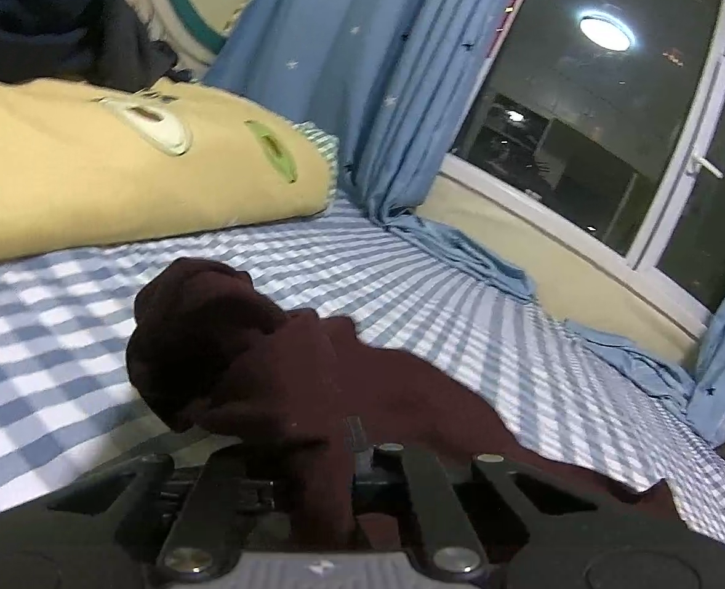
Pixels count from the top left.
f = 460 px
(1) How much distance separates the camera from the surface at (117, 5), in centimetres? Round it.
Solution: I'd estimate 52 cm.
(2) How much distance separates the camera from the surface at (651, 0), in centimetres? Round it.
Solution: I'd estimate 130 cm.
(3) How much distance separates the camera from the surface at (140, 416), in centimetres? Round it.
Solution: I'd estimate 24 cm.
